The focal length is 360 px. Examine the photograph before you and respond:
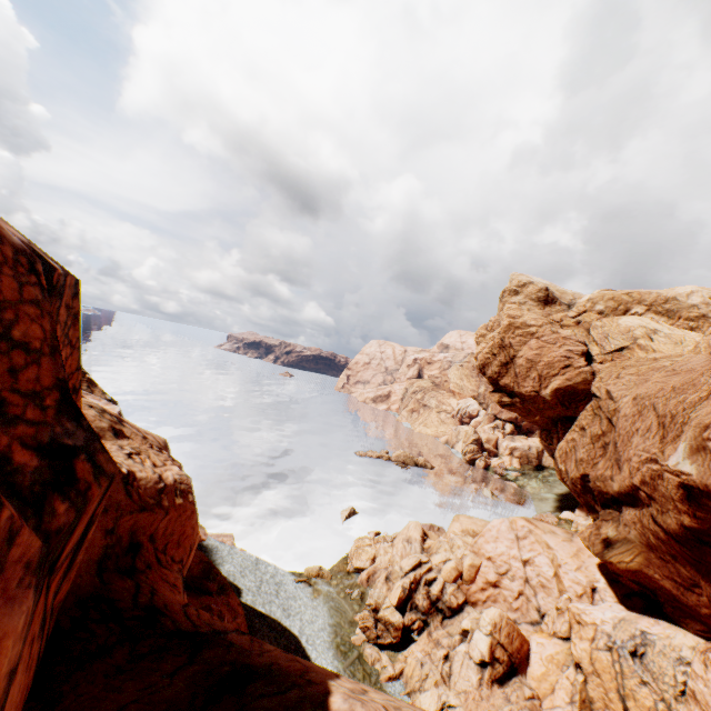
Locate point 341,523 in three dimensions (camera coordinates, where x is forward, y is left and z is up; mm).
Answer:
(45031, 1759, -21319)

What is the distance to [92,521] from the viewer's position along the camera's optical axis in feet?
20.8

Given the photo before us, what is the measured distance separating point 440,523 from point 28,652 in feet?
176

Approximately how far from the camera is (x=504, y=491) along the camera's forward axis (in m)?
71.8

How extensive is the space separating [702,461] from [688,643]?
11103mm

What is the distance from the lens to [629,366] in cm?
2645

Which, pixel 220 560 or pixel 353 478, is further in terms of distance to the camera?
pixel 353 478

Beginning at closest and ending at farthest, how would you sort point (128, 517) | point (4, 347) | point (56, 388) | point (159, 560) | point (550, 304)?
point (4, 347) → point (56, 388) → point (128, 517) → point (159, 560) → point (550, 304)

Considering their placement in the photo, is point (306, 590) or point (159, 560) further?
point (306, 590)

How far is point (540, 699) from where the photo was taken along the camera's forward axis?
22641 millimetres

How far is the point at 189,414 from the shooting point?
7700cm

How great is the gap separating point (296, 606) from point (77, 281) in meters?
29.5

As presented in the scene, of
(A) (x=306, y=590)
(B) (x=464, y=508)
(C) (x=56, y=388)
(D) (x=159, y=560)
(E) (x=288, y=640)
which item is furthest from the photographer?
(B) (x=464, y=508)

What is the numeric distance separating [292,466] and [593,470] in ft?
153

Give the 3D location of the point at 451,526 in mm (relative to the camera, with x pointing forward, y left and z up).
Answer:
(35500, -9596, -17029)

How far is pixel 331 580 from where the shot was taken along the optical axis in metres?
33.6

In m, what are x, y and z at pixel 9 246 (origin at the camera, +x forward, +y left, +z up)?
(5.53, 5.38, 1.70)

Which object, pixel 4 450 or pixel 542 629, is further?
pixel 542 629

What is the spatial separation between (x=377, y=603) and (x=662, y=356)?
27894mm

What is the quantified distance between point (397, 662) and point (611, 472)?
19.7 metres

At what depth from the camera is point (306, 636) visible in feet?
83.8

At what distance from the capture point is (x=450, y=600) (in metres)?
29.2

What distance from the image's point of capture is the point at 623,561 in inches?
830
